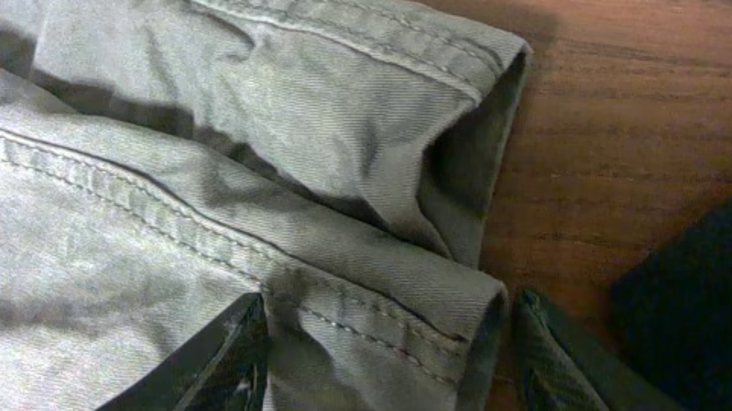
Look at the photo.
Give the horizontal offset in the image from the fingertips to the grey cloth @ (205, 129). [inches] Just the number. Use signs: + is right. -1.7
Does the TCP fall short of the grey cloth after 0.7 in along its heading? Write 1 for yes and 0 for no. 1
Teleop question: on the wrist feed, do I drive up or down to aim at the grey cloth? up
